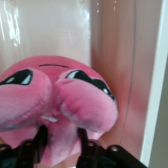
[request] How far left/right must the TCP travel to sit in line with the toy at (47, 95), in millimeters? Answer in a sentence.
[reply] The lateral offset of the toy at (47, 95) from the gripper fingertips is 12mm to the left.
